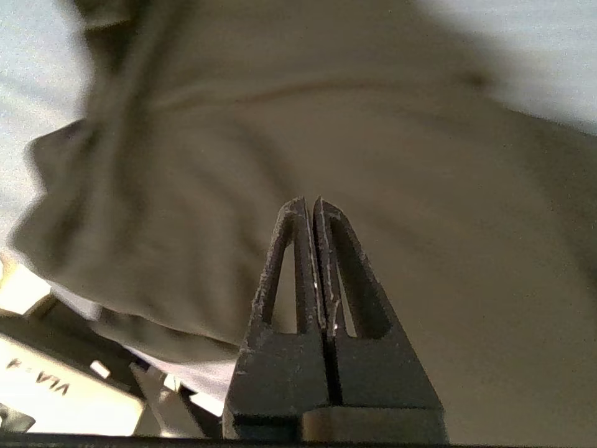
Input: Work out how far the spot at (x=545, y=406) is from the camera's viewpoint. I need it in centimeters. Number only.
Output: 20.8
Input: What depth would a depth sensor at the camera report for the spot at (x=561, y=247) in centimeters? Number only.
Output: 19.4
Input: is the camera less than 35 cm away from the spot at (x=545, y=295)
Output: Yes
